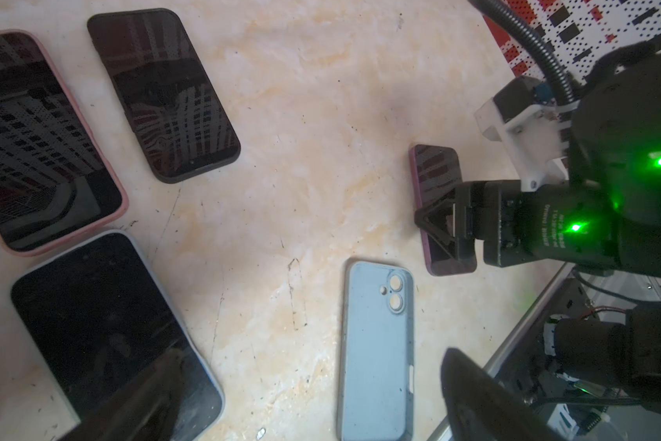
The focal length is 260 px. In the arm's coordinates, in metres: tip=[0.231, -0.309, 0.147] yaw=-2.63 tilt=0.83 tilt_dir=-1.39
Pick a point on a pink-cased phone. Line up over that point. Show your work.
Pink-cased phone: pixel (8, 52)
Spot straight below the gripper: (253, 332)
Error right in the picture ≈ -0.190 m
Error up in the picture ≈ 0.183 m
Picture right, in the arm's axes = (cos(yaw), sin(yaw)) = (cos(-2.63), sin(-2.63)) = (-0.872, -0.490)
Picture up, in the arm's axes = (-sin(yaw), cos(yaw)) = (0.490, -0.872)
Move = error right × picture right + error up × picture up = -0.190 × (-0.872, -0.490) + 0.183 × (0.490, -0.872) = (0.255, -0.066) m
Target = tip + move = (0.231, -0.309) + (0.255, -0.066) = (0.486, -0.375) m
Distance to move = √(0.255² + (-0.066)²) = 0.263 m
Lined up already (within 0.02 m)? 0.263 ≥ 0.02, so no
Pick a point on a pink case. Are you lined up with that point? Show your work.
Pink case: pixel (117, 213)
Spot straight below the gripper: (253, 332)
Error right in the picture ≈ -0.106 m
Error up in the picture ≈ 0.081 m
Picture right, in the arm's axes = (cos(yaw), sin(yaw)) = (cos(-2.63), sin(-2.63)) = (-0.872, -0.490)
Picture up, in the arm's axes = (-sin(yaw), cos(yaw)) = (0.490, -0.872)
Move = error right × picture right + error up × picture up = -0.106 × (-0.872, -0.490) + 0.081 × (0.490, -0.872) = (0.132, -0.019) m
Target = tip + move = (0.231, -0.309) + (0.132, -0.019) = (0.363, -0.328) m
Distance to move = √(0.132² + (-0.019)²) = 0.133 m
Lined up (within 0.02 m)? 0.133 ≥ 0.02, so no
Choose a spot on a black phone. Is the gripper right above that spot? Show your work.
Black phone: pixel (101, 322)
Spot straight below the gripper: (253, 332)
Error right in the picture ≈ -0.103 m
Error up in the picture ≈ 0.010 m
Picture right, in the arm's axes = (cos(yaw), sin(yaw)) = (cos(-2.63), sin(-2.63)) = (-0.872, -0.490)
Picture up, in the arm's axes = (-sin(yaw), cos(yaw)) = (0.490, -0.872)
Move = error right × picture right + error up × picture up = -0.103 × (-0.872, -0.490) + 0.010 × (0.490, -0.872) = (0.095, 0.042) m
Target = tip + move = (0.231, -0.309) + (0.095, 0.042) = (0.326, -0.267) m
Distance to move = √(0.095² + 0.042²) = 0.104 m
Lined up (within 0.02 m)? 0.104 ≥ 0.02, so no
